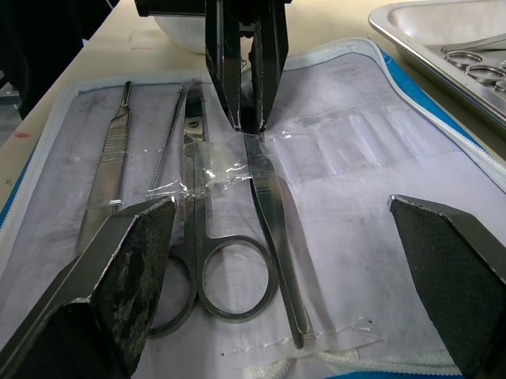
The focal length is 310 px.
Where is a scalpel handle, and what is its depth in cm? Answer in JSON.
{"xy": [111, 170], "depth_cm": 12.1}
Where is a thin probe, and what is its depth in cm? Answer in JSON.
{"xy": [164, 148], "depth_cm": 13.2}
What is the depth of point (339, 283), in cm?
9.2
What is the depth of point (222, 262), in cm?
10.0
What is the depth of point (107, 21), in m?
0.27
